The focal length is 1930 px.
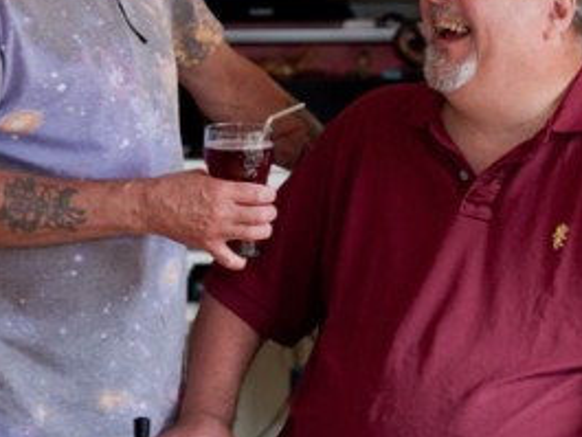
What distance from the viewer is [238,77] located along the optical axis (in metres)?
2.60

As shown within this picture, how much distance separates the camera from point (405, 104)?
250cm

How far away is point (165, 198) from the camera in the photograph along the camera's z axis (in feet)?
6.99

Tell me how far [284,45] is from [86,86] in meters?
2.80

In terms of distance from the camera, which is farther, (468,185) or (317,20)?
(317,20)

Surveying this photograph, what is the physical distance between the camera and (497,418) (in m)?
2.25

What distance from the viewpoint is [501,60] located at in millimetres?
2395

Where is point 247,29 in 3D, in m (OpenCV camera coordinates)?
(-0.11, -0.48, 4.94)

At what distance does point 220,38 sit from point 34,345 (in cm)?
59

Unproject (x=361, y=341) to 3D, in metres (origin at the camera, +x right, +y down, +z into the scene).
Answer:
(0.09, 0.15, 2.36)

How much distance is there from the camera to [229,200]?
7.01 feet

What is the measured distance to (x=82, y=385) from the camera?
2.24 metres

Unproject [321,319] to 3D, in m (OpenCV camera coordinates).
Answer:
(0.04, 0.13, 2.57)

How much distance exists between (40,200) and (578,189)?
2.13ft

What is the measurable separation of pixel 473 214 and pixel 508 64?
0.20 m

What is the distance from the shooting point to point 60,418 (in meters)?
2.23

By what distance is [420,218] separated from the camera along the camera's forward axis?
7.84 feet

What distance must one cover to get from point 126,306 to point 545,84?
60 cm

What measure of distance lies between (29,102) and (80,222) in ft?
0.53
